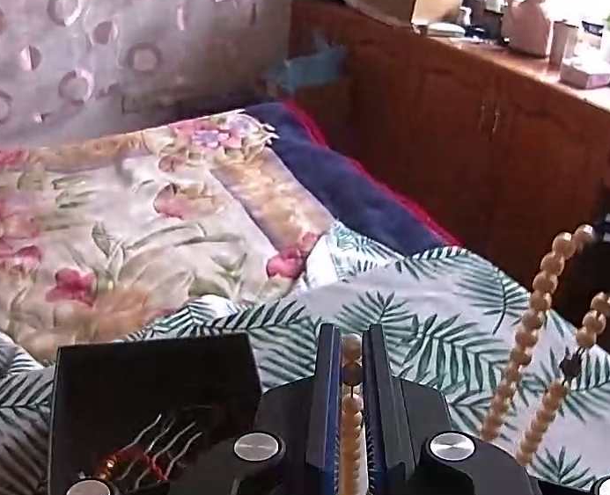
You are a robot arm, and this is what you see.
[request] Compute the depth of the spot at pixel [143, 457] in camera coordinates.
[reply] 29.9 cm
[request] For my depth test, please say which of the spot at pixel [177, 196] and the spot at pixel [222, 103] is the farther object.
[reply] the spot at pixel [222, 103]
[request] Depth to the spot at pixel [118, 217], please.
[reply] 107.0 cm
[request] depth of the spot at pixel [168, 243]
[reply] 100.3 cm
